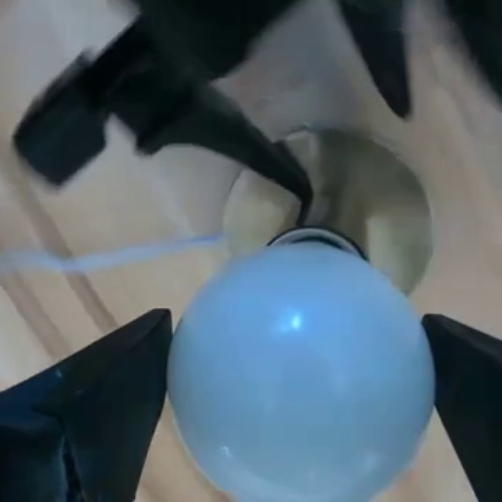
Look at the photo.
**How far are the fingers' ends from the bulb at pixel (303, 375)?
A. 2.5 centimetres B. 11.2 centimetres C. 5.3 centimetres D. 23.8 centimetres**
A

